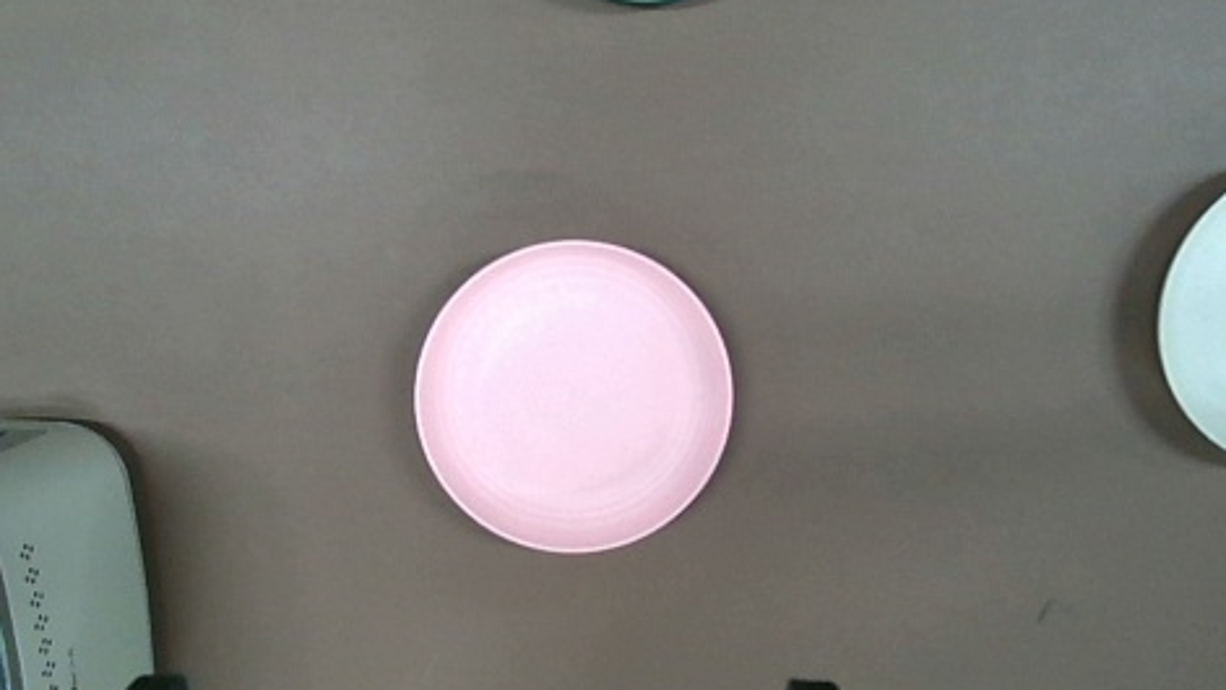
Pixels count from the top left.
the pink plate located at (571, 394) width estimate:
20 cm.
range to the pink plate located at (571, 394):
65 cm.
